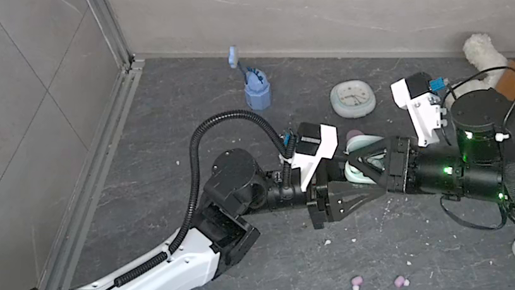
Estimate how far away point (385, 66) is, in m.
1.209
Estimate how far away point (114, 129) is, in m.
1.108
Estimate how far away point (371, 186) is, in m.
0.611
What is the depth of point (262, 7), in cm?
116.4
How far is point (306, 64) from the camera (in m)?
1.217
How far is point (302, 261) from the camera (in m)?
0.881
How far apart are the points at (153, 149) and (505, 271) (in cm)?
78.8
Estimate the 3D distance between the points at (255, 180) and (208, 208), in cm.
10.6
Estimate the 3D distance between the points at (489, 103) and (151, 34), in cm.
99.9
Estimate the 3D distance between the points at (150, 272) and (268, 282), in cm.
39.5
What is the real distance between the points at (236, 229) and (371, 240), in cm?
38.7
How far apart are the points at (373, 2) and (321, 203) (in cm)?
67.6
